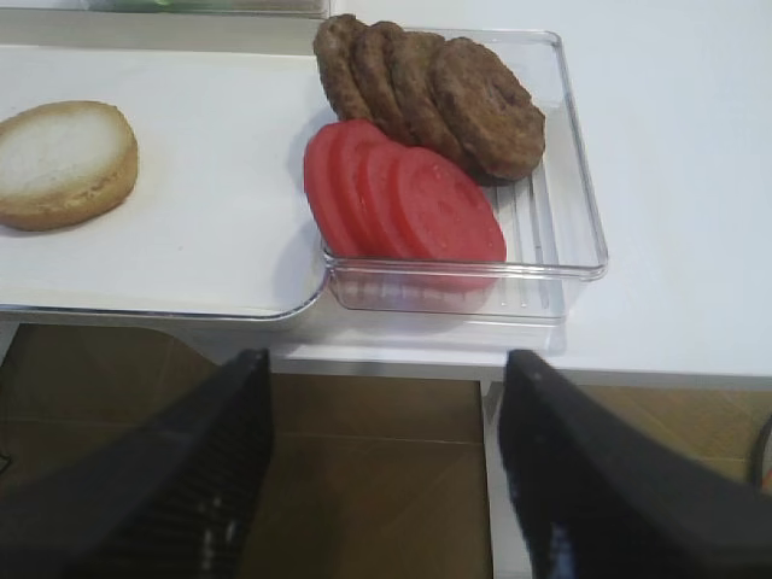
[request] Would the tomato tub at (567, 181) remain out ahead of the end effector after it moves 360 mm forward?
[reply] no
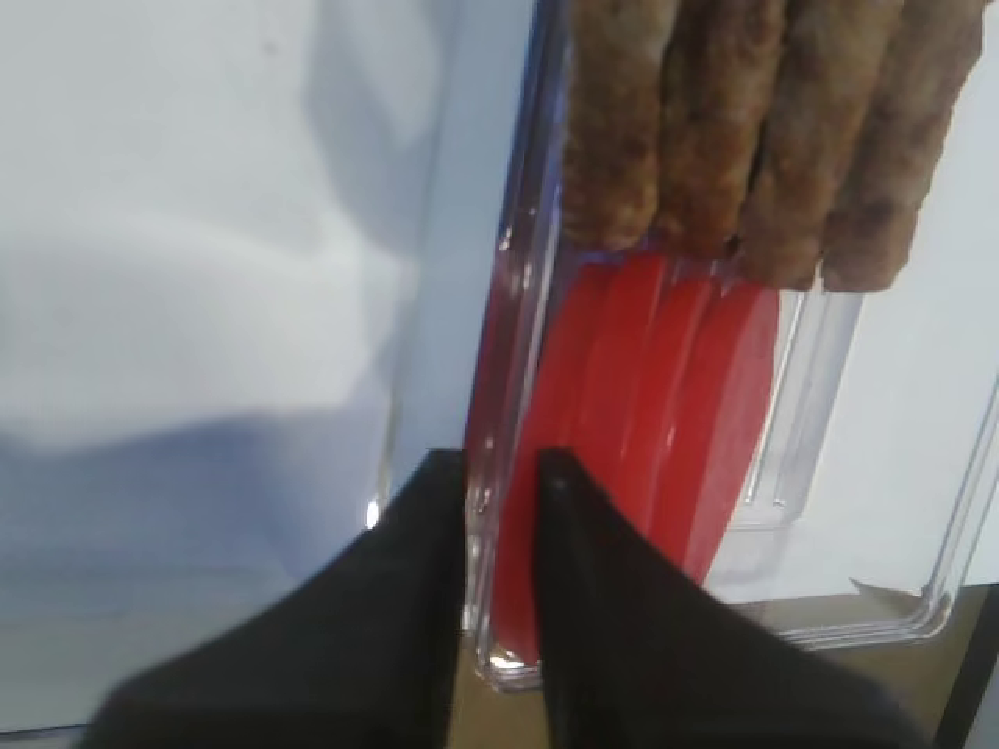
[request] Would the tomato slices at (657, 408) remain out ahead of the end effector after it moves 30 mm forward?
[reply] no
